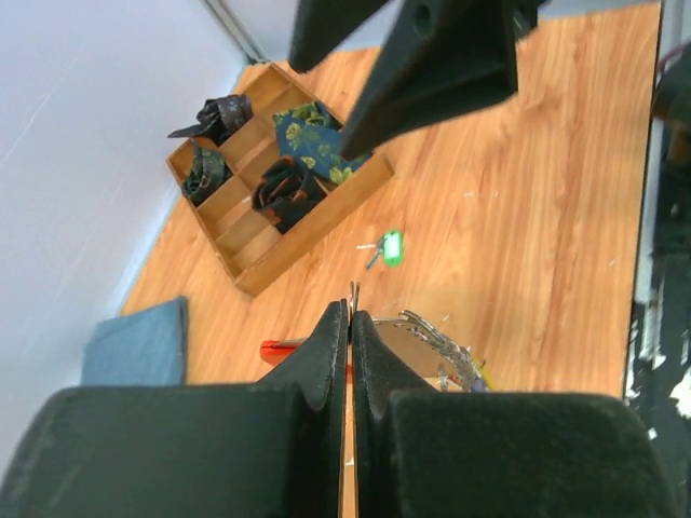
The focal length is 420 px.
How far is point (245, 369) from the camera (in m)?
0.541
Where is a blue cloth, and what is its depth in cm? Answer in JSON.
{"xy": [133, 350], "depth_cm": 61.4}
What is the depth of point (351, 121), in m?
0.178
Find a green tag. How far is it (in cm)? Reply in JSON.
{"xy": [394, 237], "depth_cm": 52.7}
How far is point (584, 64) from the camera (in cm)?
52.8
